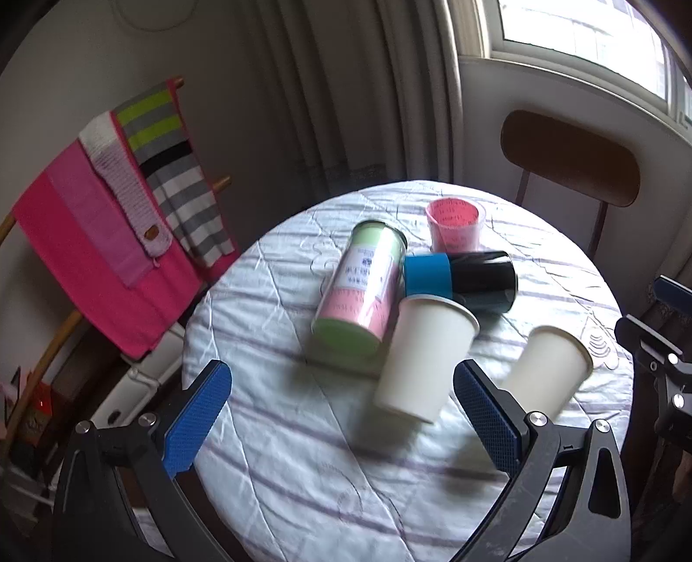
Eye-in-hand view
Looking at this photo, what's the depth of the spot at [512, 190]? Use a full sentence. The range from the camera to the spot at [512, 190] is 73.2 cm.
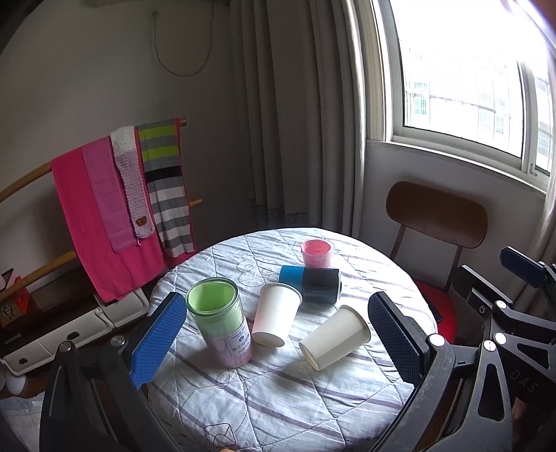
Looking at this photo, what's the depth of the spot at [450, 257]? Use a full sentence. The range from the camera to the spot at [450, 257] is 70.6 cm.
